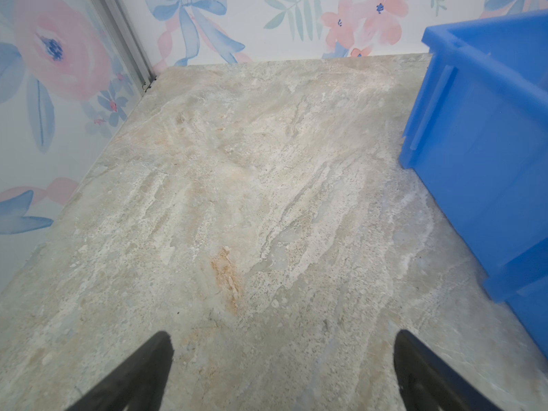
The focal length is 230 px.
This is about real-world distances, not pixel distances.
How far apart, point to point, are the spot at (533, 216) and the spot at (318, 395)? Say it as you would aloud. Seven inches
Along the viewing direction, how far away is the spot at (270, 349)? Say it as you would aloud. Six inches
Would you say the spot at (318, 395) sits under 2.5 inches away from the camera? Nope
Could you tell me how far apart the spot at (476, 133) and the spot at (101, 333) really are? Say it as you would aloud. Twelve inches
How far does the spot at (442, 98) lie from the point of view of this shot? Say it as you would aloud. Seven inches
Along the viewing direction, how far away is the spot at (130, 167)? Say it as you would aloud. Twelve inches
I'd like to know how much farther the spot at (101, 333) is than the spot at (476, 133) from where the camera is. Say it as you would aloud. One inch
